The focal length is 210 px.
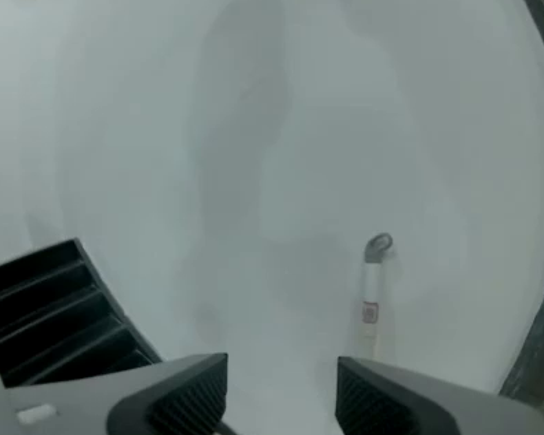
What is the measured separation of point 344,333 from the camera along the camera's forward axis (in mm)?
279

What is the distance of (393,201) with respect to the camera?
0.229 m

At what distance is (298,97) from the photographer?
0.270m

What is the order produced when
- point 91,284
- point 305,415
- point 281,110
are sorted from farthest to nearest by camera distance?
point 91,284 > point 305,415 > point 281,110

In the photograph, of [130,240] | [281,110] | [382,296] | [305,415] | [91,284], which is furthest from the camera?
[91,284]

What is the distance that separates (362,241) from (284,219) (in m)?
0.116

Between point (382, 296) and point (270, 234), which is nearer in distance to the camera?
point (382, 296)

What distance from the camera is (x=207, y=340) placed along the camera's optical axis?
18.47 inches

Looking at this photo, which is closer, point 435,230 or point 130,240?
point 435,230

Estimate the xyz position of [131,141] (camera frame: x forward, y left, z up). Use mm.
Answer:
(493, 364, 211)

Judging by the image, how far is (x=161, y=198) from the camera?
0.456 metres

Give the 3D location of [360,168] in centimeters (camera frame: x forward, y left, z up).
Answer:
(24.5, -10.6, 6.2)

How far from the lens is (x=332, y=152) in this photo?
25.9 cm

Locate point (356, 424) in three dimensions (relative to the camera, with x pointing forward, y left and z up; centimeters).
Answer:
(5.3, -3.3, -8.0)

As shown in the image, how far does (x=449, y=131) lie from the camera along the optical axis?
0.185 metres

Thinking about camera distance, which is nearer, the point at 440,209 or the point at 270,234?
the point at 440,209

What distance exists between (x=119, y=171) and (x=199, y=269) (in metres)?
0.410

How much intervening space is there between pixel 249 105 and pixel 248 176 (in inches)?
4.31

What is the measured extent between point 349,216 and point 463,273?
0.533 feet

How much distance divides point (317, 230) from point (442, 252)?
0.164m

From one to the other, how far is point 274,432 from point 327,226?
635 millimetres

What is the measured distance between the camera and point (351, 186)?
25.3cm

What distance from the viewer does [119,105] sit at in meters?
0.509
